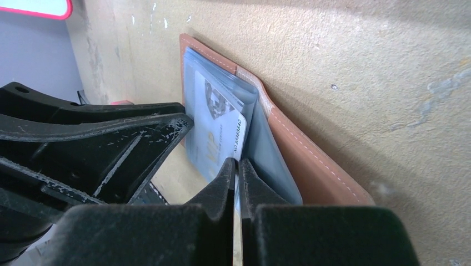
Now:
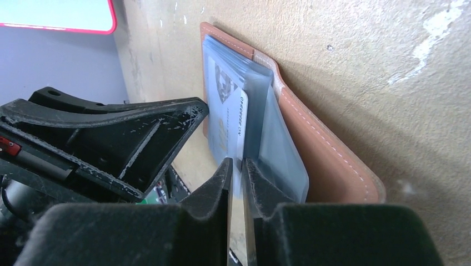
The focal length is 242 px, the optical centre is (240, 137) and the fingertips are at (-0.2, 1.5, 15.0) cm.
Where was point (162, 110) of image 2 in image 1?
[145, 122]
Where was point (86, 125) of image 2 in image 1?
[57, 139]
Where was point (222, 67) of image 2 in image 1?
[215, 86]
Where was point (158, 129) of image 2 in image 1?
[139, 143]
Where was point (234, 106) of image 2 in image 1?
[229, 125]
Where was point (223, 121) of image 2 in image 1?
[214, 135]
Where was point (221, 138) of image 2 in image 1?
[210, 150]
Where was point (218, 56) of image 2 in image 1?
[210, 74]
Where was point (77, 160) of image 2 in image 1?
[45, 178]
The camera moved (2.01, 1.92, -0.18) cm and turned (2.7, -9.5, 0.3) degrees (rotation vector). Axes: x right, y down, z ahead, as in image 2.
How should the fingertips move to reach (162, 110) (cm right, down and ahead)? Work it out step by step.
Match in image 1: (145, 122)
Lens distortion: small
Without the rotation = (145, 122) rotated by (-2.7, 9.5, -0.3) degrees = (189, 134)
Parallax in x = 189 - 162 = 27 px
Pixels from centre = 189 - 240 = -51 px
Depth = (focal length * move right - pixels from centre * move ahead) / parallax = (242 * 2.01 - (-51) * (-0.18)) / 27 = (486.42 - 9.18) / 27 = 477.24 / 27 = 17.7 cm
Right of the camera = (x - centre x) * depth / focal length = (162 - 240) * 17.7 / 242 = -5.7 cm
Down from the camera = (y - centre y) * depth / focal length = (110 - 137) * 17.7 / 242 = -2.0 cm
From the fingertips = (right, down, depth) - fingertips = (-5.7, -2.0, 17.7) - (-0.2, 1.5, 15.0) = (-5.5, -3.5, 2.7) cm
Between the fingers? no
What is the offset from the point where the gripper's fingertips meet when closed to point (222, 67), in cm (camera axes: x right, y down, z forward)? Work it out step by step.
Match in image 1: (215, 86)
Lens distortion: small
Without the rotation = (215, 86) rotated by (-2.7, 9.5, -0.3) degrees = (255, 98)
Parallax in x = 255 - 222 = 33 px
Pixels from centre = 255 - 240 = 15 px
Depth = (focal length * move right - pixels from centre * move ahead) / parallax = (242 * 2.01 - 15 * (-0.18)) / 33 = (486.42 - (-2.7)) / 33 = 489.12 / 33 = 14.8 cm
Right of the camera = (x - centre x) * depth / focal length = (222 - 240) * 14.8 / 242 = -1.1 cm
Down from the camera = (y - centre y) * depth / focal length = (67 - 137) * 14.8 / 242 = -4.3 cm
From the fingertips = (right, down, depth) - fingertips = (-1.1, -4.3, 14.8) - (-0.2, 1.5, 15.0) = (-0.9, -5.8, -0.2) cm
Between the fingers? no
